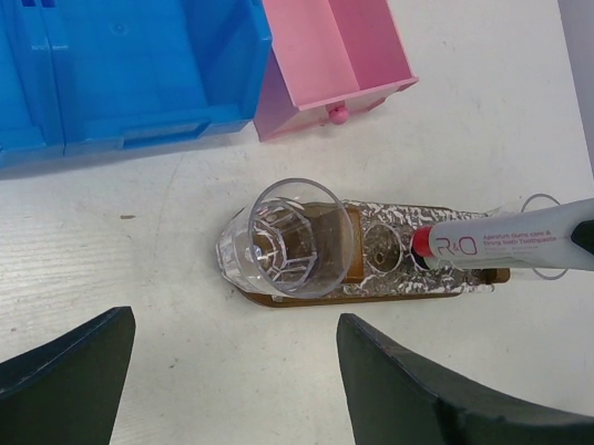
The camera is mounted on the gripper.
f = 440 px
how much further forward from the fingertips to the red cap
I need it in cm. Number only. 17.0
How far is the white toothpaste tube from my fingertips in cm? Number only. 23.4
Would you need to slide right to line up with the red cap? Yes
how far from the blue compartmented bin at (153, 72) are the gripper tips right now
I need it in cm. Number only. 31.4
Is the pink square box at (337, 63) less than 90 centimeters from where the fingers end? Yes
